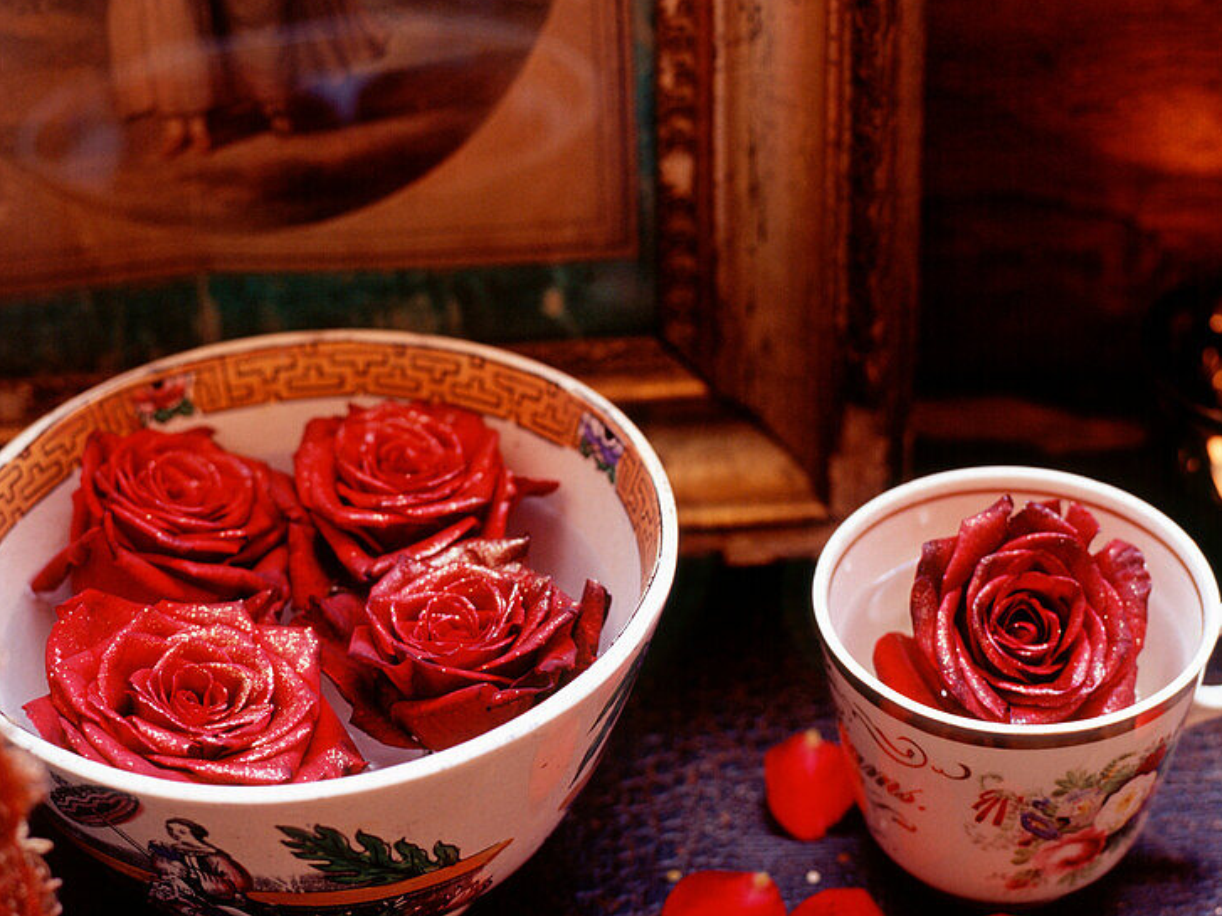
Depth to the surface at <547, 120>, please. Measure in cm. 52.1 cm
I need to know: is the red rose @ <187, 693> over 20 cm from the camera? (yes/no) yes
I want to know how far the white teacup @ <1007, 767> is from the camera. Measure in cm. 43.2 cm
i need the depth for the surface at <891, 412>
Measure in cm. 54.9 cm
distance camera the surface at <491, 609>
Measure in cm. 44.0 cm
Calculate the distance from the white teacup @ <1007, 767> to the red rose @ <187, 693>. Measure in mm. 171 mm
